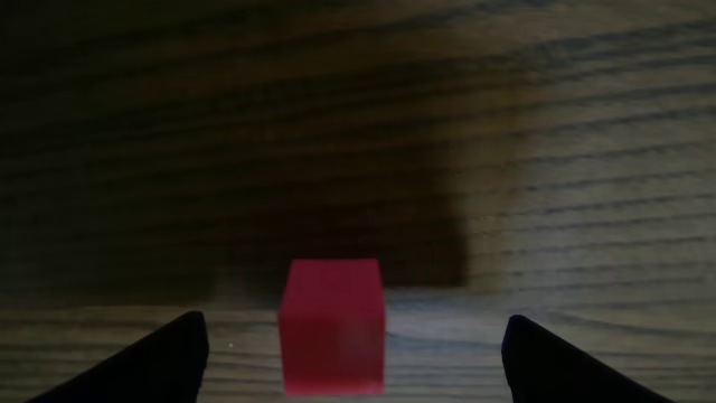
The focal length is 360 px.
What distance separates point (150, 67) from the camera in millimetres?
92

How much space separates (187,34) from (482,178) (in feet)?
0.287

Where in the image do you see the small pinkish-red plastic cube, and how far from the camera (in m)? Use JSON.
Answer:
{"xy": [333, 325], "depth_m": 0.079}

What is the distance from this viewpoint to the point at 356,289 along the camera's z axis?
0.087 m

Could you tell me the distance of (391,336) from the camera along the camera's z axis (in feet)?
0.392

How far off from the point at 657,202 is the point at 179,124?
14.0 cm

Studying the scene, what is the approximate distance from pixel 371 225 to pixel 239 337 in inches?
2.38

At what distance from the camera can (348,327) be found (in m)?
0.079

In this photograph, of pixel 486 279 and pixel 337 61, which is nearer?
pixel 337 61

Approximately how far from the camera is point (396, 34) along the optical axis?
0.090 metres

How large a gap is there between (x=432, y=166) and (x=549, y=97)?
0.119 ft

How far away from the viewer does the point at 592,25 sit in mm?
92

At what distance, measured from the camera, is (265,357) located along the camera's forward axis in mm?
125

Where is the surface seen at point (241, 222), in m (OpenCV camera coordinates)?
(-0.032, 0.006, 0.105)

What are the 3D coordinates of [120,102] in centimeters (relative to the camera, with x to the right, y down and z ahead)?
(-6.0, -2.6, 9.4)

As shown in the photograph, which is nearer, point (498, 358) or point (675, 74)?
point (675, 74)

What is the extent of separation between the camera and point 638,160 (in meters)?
0.103
